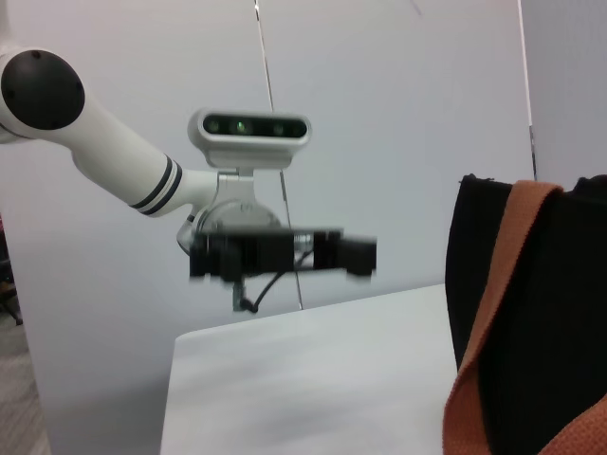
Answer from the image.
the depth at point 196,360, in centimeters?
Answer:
roughly 70 cm
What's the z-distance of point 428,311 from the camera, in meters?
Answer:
roughly 0.77 m
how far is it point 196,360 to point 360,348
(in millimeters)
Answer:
roughly 200 mm
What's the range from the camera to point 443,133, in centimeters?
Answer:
roughly 85 cm
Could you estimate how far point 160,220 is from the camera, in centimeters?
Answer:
roughly 77 cm
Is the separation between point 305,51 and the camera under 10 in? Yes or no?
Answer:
no
